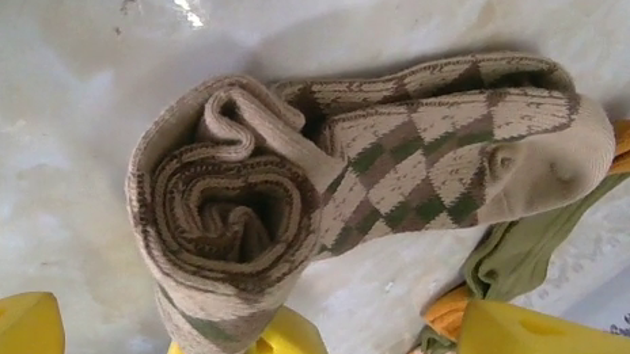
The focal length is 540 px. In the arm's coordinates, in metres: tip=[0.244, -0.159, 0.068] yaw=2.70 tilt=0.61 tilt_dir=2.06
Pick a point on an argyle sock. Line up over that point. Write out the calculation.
Argyle sock: pixel (429, 158)
Going straight down, the gripper lands at: (177, 177)
Offset right in the picture ≈ 0.088 m
Offset up in the picture ≈ -0.047 m (measured in the arm's xy plane; from this camera angle, the point appears above the landing spot)
Picture right, in the arm's axes = (cos(yaw), sin(yaw)) = (cos(2.70), sin(2.70)) = (-0.904, 0.427)
Picture up, in the arm's axes = (-sin(yaw), cos(yaw)) = (-0.427, -0.904)
Move = offset right · picture right + offset up · picture up = 0.088 · (-0.904, 0.427) + (-0.047) · (-0.427, -0.904) = (-0.059, 0.080) m
Target = tip + move = (0.244, -0.159) + (-0.059, 0.080) = (0.185, -0.079) m
Length of the move = √((-0.059)² + 0.080²) = 0.099 m
Lined up already (within 0.02 m)? 0.099 ≥ 0.02, so no
